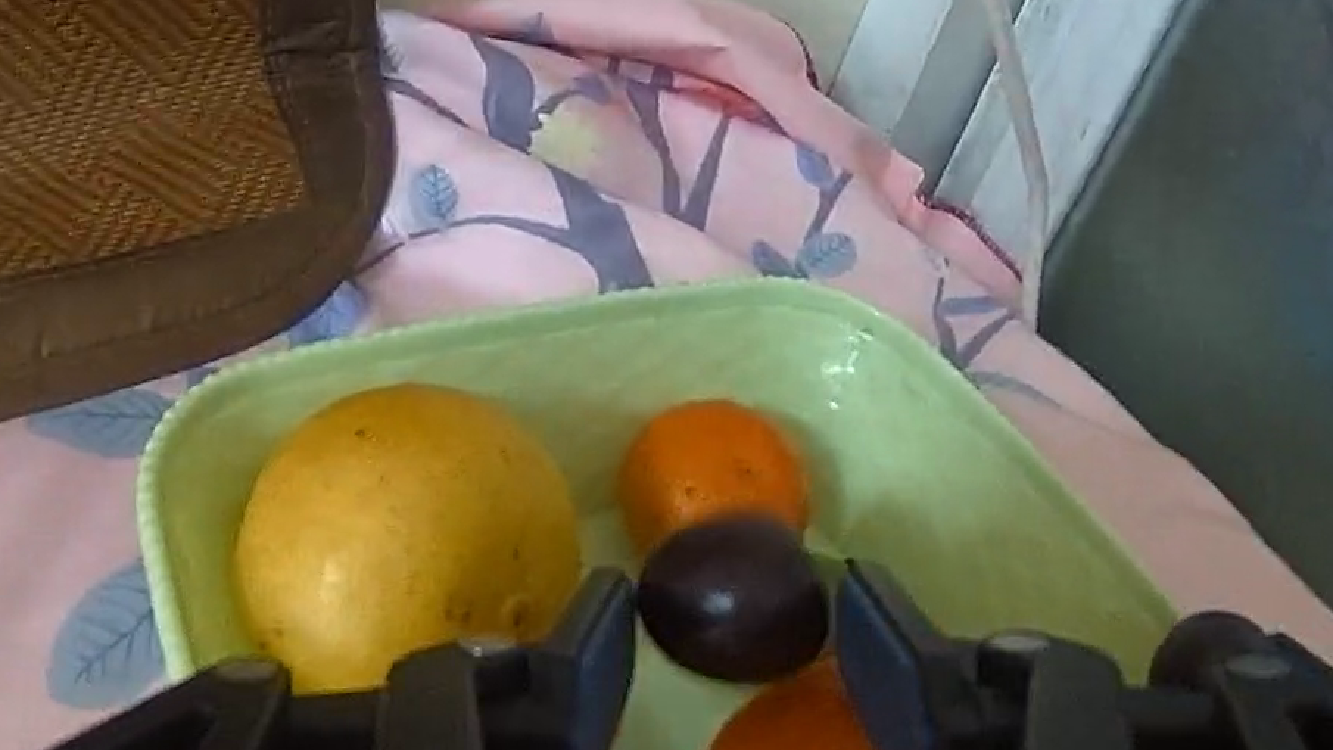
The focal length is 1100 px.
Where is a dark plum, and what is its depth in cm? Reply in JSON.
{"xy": [731, 601], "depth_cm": 14.5}
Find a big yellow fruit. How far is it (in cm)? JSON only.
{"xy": [407, 538], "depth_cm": 15.9}
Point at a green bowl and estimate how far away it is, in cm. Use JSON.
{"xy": [964, 447], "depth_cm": 24.2}
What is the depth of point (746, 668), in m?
0.15
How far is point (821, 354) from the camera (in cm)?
25.5
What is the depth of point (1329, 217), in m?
0.37
